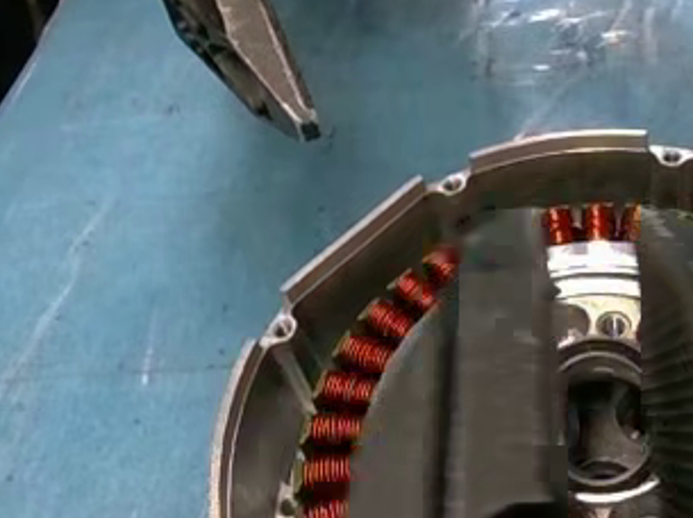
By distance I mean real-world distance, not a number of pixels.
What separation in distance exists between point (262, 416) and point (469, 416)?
68 mm

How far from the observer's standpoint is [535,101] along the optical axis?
20.8 centimetres

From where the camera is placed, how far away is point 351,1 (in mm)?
251

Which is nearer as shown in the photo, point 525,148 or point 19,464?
point 525,148

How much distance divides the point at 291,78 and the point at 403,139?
0.067 m

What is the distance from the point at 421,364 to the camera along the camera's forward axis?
7.6 cm

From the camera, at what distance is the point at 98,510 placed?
6.56 inches

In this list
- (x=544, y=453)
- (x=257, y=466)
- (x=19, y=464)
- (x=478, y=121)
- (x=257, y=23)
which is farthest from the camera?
(x=478, y=121)

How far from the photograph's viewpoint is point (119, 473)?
0.170 metres

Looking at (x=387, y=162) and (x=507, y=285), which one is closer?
(x=507, y=285)

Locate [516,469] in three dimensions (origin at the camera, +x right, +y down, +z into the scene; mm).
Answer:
(12, 14, 62)

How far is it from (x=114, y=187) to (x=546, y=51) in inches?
4.34

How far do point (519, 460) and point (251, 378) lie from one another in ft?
0.234

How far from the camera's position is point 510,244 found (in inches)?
3.46

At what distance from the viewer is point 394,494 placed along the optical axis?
0.066 metres

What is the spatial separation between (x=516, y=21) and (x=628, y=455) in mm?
155

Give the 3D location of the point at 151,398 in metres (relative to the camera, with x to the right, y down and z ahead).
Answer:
(-0.035, 0.026, 0.179)

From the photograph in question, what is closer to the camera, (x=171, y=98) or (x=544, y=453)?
(x=544, y=453)

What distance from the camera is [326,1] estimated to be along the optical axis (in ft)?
0.829

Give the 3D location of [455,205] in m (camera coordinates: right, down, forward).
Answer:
(0.017, -0.008, 0.138)

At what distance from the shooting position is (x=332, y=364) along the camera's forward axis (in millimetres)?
140

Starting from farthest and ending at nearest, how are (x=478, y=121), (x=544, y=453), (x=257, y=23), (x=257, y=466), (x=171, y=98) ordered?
(x=171, y=98)
(x=478, y=121)
(x=257, y=23)
(x=257, y=466)
(x=544, y=453)
